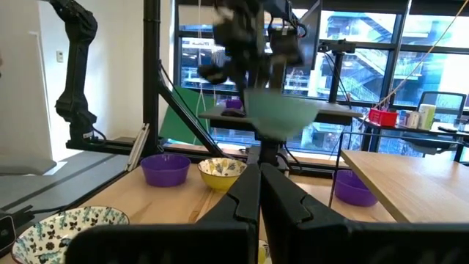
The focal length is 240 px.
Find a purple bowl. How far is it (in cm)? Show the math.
Pixel: (171, 172)
Edge pixels: (143, 170), (187, 170)
Size in the image = 187 − 143 = 44 px
Real size ≈ 10.3 cm
Distance = focal length × real size / size in the image = 240 × 10.3 / 44 = 56.2 cm
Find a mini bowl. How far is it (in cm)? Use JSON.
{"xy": [220, 169], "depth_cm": 62.2}
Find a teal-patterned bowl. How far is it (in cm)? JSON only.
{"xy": [41, 244], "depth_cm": 30.4}
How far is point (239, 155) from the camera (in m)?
0.794
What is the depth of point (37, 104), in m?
2.403
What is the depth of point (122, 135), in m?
3.407
